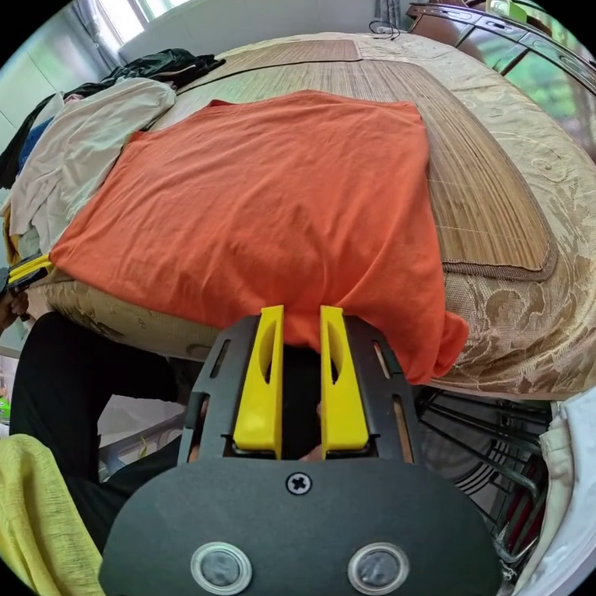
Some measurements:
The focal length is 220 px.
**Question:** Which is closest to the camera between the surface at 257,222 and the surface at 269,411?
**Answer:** The closer one is the surface at 269,411.

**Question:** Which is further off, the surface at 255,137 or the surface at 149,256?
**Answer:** The surface at 255,137 is the farther one.

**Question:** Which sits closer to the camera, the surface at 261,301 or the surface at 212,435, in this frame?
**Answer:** The surface at 212,435, by the look of it.

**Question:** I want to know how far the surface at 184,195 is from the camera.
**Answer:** 24.7 cm or so.

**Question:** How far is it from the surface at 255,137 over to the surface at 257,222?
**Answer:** Just about 18.1 cm.

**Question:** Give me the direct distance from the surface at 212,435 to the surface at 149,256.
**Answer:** Around 24.1 cm.

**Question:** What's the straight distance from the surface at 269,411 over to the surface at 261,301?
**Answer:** 12.4 cm

